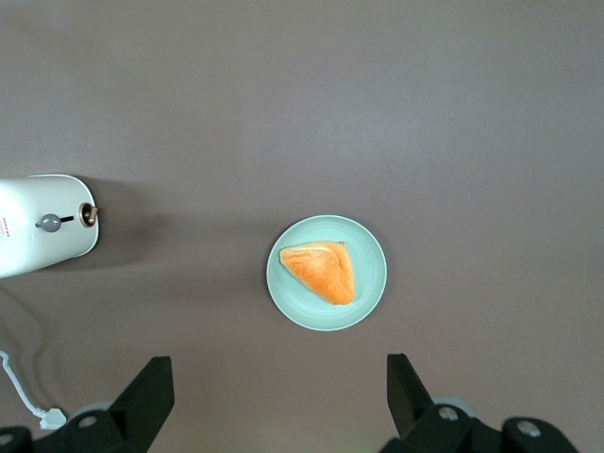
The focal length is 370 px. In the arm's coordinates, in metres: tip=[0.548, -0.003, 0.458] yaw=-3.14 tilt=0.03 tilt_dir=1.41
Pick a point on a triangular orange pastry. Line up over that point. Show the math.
Triangular orange pastry: pixel (322, 264)
Spot straight below the gripper: (302, 217)
Offset right in the image: about 0.031 m
Offset up in the image: about -0.073 m
Image right, in the arm's axes = (cos(yaw), sin(yaw)) = (cos(-3.14), sin(-3.14)) = (-1.000, -0.002)
Image up, in the arm's axes = (-sin(yaw), cos(yaw)) = (0.002, -1.000)
Move = offset right * image right + offset up * image up = 0.031 * (-1.000, -0.002) + (-0.073) * (0.002, -1.000) = (-0.031, 0.073) m
Goal = tip + move = (0.548, -0.003) + (-0.031, 0.073) = (0.517, 0.070) m
Length of the move = sqrt((-0.031)^2 + 0.073^2) = 0.079 m
Lined up to begin with (within 0.02 m)? 0.079 >= 0.02, so no
